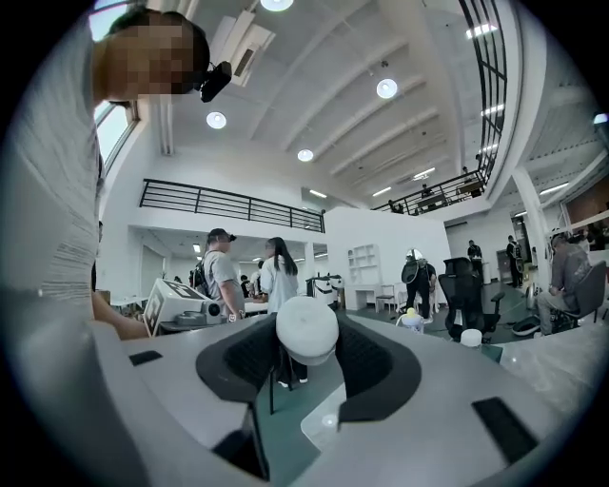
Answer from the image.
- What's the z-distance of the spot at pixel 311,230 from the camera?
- It's about 205.5 inches away.
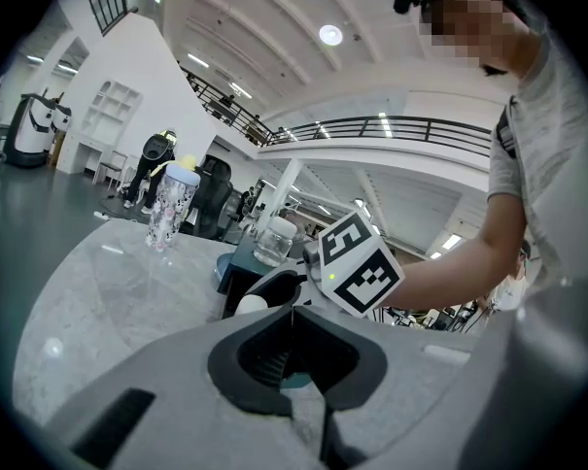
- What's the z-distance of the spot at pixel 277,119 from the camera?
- It's about 185.6 inches away.
